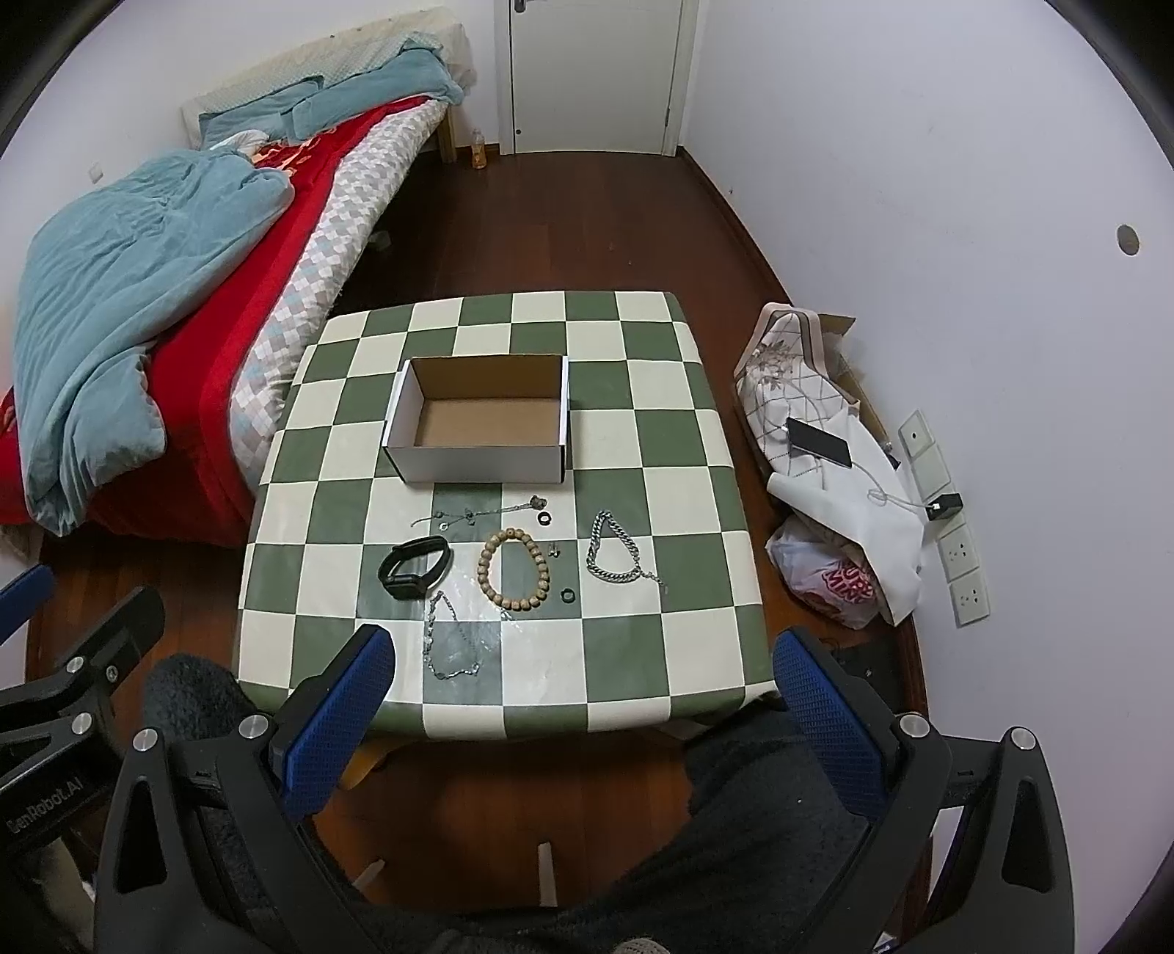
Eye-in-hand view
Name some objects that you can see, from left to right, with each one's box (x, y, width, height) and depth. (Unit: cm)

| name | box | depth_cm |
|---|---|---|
| black fitness band | [378, 535, 75, 65] | 39.8 |
| white cardboard box | [382, 354, 187, 130] | 51.9 |
| white tote bag | [735, 303, 190, 321] | 90.5 |
| white plastic bag | [767, 515, 113, 115] | 79.0 |
| black smartphone | [786, 417, 66, 51] | 82.5 |
| black charger | [925, 492, 38, 29] | 64.3 |

